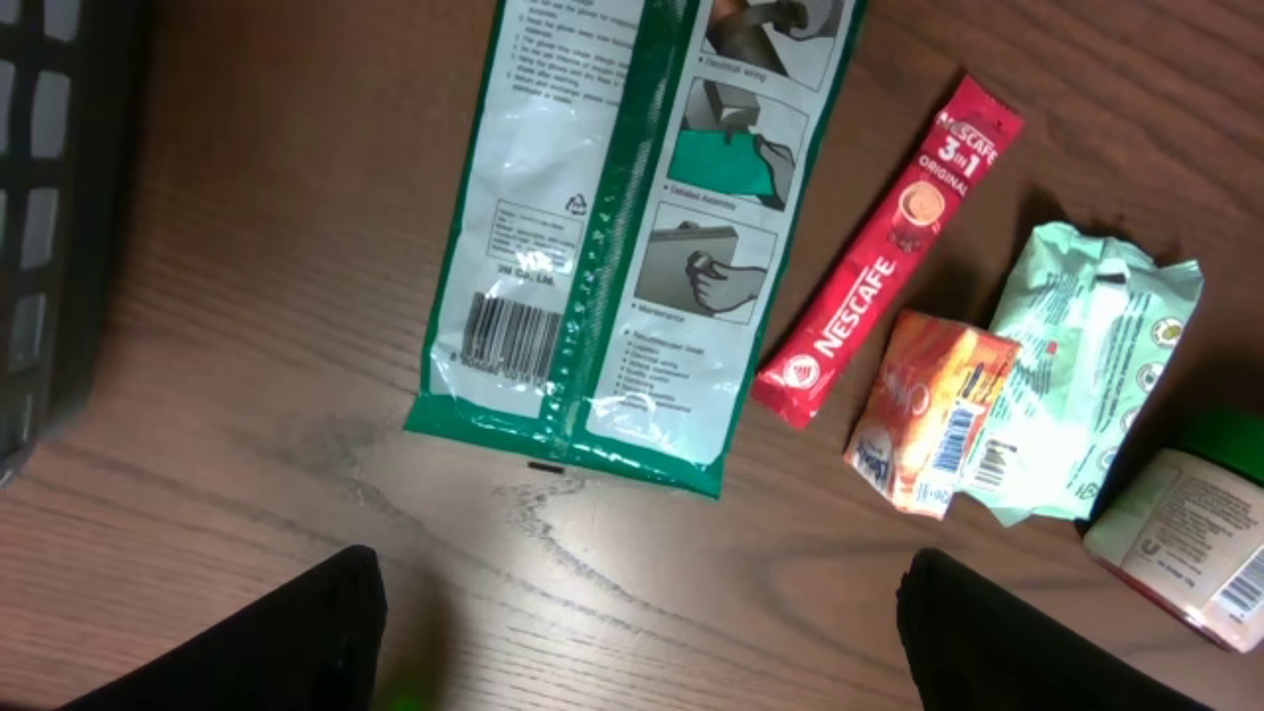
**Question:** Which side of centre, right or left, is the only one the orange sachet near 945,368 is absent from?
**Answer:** left

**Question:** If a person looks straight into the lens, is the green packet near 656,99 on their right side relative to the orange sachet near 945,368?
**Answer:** yes

